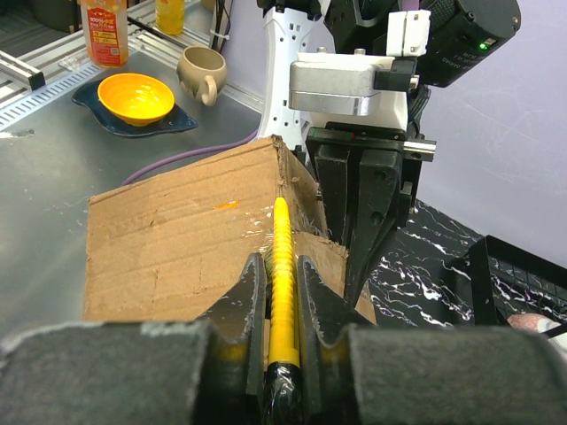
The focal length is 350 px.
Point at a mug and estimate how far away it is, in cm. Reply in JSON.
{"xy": [201, 66], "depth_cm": 72.0}
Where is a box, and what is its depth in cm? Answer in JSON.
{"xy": [172, 236], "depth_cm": 23.5}
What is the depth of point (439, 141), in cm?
75.6
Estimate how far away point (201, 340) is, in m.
0.04
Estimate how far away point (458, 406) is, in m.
0.03
